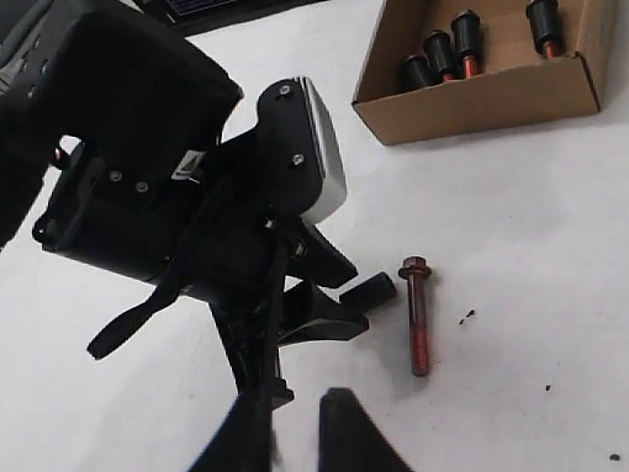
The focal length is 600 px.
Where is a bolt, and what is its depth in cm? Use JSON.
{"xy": [416, 271], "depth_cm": 37.3}
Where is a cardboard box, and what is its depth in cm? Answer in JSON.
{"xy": [523, 89], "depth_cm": 36.5}
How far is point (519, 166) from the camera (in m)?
0.381
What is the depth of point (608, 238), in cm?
32.8
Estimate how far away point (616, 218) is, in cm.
33.1
